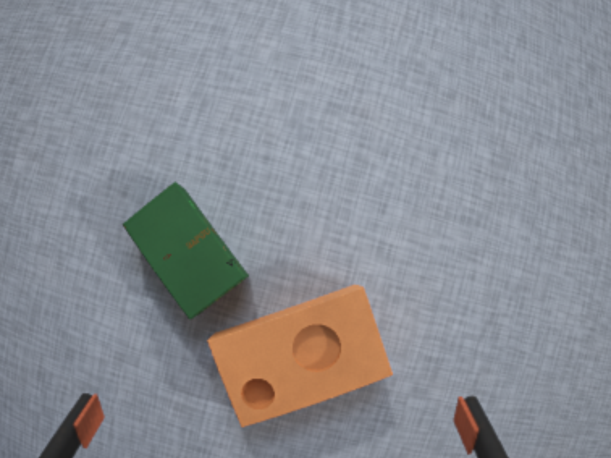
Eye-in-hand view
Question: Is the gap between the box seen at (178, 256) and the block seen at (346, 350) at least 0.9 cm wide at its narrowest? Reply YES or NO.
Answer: YES.

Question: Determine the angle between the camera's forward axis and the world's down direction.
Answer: Approximately 5°.

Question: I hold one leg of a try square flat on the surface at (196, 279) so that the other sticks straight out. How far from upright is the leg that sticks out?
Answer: Approximately 0°.

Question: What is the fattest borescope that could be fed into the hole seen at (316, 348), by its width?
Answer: Approximately 2.5 cm.

